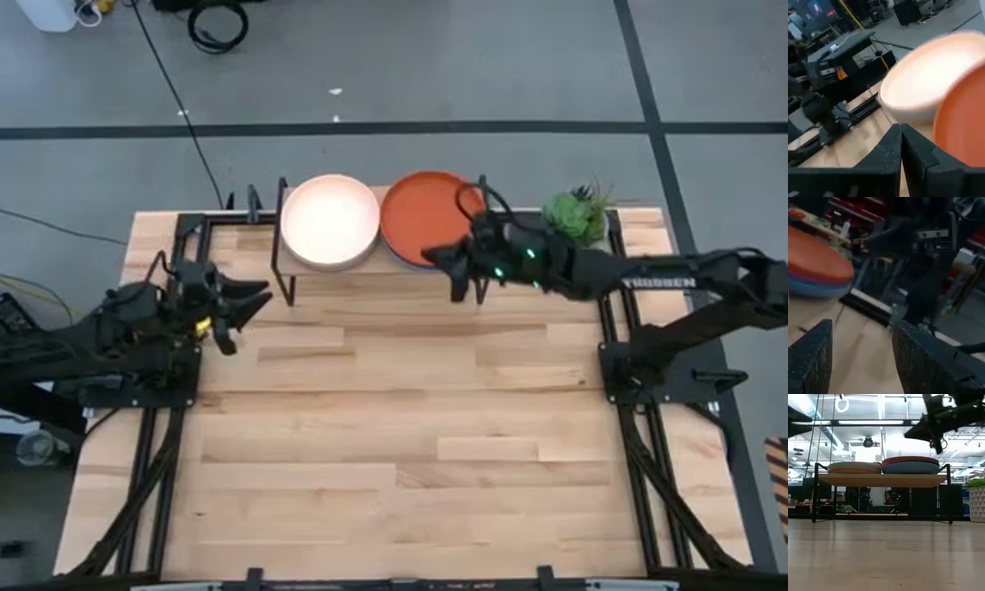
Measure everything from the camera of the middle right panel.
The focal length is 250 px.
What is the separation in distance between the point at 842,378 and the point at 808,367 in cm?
44.8

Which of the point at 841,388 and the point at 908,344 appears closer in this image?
the point at 908,344

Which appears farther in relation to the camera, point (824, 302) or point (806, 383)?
point (824, 302)

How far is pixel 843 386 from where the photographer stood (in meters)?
0.463

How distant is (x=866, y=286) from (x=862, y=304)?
3.025 meters

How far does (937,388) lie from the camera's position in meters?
0.072

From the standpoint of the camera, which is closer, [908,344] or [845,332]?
[908,344]

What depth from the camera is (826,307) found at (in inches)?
15.12

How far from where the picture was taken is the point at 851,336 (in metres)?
0.651

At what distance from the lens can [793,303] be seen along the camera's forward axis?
1.101 ft

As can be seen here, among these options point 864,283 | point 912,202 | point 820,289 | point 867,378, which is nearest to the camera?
point 820,289

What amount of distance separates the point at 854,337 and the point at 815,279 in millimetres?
343

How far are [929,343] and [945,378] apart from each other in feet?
0.061

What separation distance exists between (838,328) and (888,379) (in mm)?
188

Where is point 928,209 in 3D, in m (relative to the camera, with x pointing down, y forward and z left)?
(-0.142, 0.429, -0.067)

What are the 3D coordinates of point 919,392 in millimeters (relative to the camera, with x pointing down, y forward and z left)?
(31, 83, -10)

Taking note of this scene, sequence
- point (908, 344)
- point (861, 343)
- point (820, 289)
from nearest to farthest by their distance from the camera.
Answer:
point (908, 344) < point (820, 289) < point (861, 343)

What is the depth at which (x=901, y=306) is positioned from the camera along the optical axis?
0.917m

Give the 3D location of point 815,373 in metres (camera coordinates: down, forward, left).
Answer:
(0.022, 0.068, 0.020)

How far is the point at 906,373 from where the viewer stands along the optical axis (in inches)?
3.62

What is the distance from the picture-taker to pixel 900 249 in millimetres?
405

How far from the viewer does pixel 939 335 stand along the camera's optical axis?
0.913m

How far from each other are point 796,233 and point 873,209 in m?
4.617
